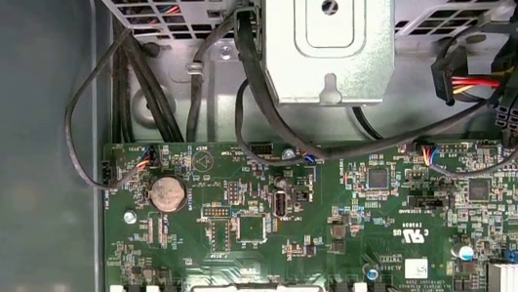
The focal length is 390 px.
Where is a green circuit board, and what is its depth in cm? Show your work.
Position in the image: (349, 217)
Edge pixels: (106, 264), (487, 270)
Apparent size = √((487 - 106)² + (270 - 264)²) = 381 px
Actual size ≈ 22.6 cm
Depth = focal length × actual size / apparent size = 390 × 22.6 / 381 = 23.1 cm
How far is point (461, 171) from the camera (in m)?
0.223
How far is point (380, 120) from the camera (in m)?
0.236
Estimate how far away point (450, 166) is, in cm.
22.3
